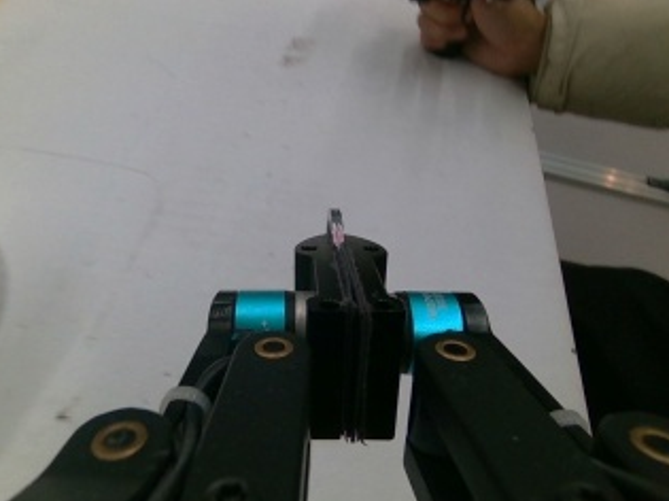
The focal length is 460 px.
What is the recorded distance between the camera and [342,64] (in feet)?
1.370

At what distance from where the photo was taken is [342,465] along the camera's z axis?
8.40 inches

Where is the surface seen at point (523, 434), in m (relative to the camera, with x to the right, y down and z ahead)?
(0.022, 0.022, 0.057)

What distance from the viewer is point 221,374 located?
7.4 cm

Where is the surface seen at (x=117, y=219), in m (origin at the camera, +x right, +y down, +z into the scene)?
(-0.137, -0.019, 0.279)

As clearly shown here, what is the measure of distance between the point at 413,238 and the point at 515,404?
0.806 ft

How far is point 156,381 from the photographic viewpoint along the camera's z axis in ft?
0.730

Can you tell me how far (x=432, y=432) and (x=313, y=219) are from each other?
237mm

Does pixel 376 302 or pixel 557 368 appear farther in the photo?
pixel 557 368

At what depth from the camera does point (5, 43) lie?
374 millimetres

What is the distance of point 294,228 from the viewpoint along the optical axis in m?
0.296

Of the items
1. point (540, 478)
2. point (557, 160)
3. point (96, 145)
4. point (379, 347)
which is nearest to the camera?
point (540, 478)

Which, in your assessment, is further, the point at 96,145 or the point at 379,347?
the point at 96,145

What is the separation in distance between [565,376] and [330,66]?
1.007 feet

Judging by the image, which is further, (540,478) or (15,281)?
(15,281)

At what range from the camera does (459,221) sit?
0.320 meters

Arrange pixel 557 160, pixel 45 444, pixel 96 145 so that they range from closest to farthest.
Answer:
pixel 45 444 < pixel 96 145 < pixel 557 160

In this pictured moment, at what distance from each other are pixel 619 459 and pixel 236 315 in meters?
0.061

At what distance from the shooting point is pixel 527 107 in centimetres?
41.5

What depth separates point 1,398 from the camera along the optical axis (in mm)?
205

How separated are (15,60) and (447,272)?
0.385 m

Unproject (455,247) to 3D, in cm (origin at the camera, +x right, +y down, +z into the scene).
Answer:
(7.7, -0.2, 30.6)

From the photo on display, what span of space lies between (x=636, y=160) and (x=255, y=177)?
1235mm
